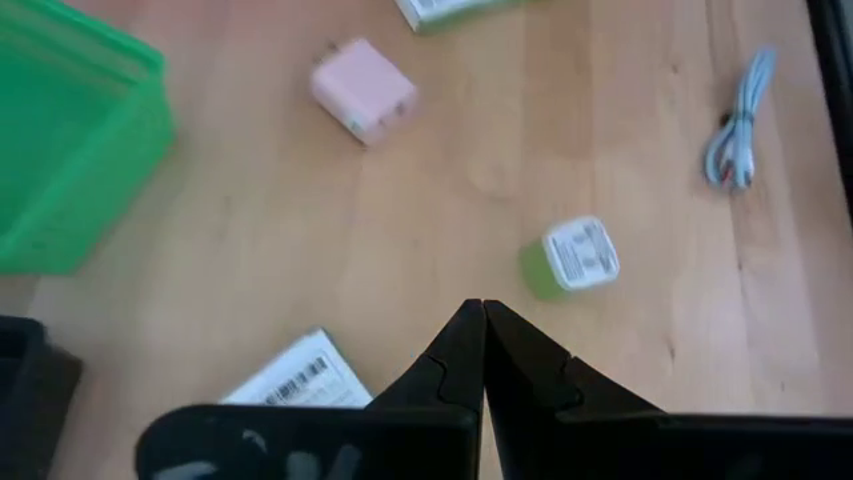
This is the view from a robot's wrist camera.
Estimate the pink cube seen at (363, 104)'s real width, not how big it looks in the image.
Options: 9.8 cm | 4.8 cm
4.8 cm
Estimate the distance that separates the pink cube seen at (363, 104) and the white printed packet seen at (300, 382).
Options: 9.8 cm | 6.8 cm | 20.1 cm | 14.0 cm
14.0 cm
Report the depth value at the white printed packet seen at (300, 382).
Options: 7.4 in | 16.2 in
7.4 in
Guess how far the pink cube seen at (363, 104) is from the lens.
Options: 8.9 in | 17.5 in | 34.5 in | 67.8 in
8.9 in
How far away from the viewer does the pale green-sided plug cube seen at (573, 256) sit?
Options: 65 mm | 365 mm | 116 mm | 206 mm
206 mm
